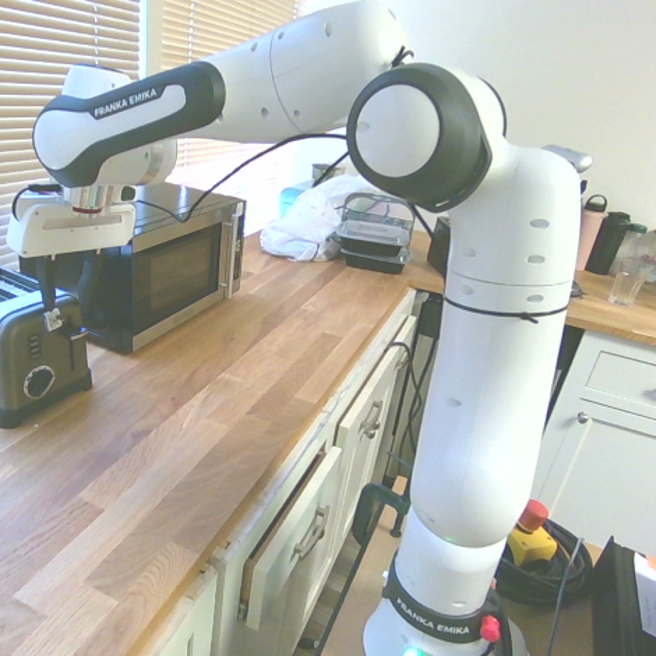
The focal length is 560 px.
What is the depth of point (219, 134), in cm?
57.1
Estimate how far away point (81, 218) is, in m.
0.800
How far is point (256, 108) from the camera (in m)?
0.544
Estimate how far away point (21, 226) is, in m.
0.730
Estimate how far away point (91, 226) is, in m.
0.819
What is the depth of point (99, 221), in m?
0.830
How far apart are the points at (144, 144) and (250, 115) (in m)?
0.122
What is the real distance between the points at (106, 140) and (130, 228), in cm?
30.1
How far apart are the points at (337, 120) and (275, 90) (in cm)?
6.6
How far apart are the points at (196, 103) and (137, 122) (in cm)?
7.2
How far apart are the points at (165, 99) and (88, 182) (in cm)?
15.4
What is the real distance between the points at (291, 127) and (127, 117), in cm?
17.0
